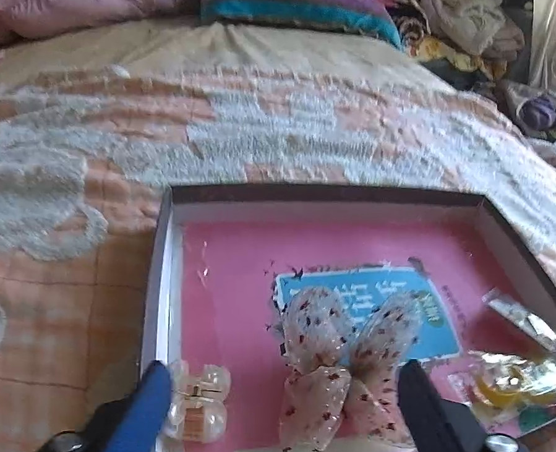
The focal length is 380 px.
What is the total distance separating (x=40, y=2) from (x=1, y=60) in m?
0.219

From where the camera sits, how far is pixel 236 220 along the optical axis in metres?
0.310

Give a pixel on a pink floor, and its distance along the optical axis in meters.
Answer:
[221,275], 0.270 meters

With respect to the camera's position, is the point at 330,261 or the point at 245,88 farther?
the point at 245,88

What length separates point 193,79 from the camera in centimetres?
54.3

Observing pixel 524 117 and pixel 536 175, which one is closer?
pixel 536 175

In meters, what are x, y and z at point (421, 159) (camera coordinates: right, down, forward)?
(0.182, -0.089, 0.459)

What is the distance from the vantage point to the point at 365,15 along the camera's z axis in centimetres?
103.1

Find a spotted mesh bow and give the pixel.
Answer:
[345,368]

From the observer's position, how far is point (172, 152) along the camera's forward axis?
15.13 inches

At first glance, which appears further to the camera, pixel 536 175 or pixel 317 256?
pixel 536 175

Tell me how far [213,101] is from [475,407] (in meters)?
0.468

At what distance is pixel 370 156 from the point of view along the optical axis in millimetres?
441

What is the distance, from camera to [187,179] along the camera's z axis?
35.4 centimetres

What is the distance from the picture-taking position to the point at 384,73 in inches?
30.18

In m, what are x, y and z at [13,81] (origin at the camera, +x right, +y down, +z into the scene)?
(-0.525, -0.309, 0.590)

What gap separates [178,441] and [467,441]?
0.155m

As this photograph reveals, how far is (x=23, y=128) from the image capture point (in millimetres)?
411

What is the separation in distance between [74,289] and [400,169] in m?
0.361
